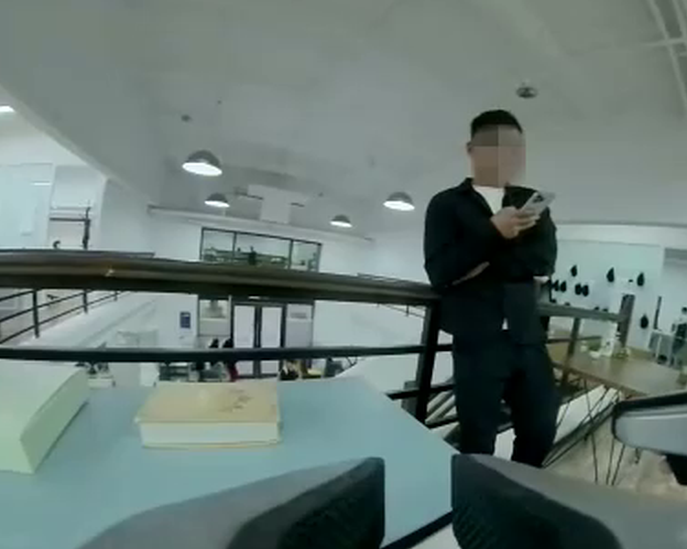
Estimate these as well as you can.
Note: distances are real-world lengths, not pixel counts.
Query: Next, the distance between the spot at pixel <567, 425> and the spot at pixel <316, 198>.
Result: Estimated: 19.9 ft.
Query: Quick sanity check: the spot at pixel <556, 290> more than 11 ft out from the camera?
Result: Yes.
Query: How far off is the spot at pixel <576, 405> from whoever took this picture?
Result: 5.5 ft from the camera.
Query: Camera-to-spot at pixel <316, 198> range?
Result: It's roughly 20.7 ft from the lens.
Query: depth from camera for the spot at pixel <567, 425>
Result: About 4.6 ft from the camera.
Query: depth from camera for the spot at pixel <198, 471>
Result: 1.0 ft or so.
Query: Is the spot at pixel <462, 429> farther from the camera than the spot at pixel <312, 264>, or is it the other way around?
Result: The spot at pixel <312, 264> is further away.
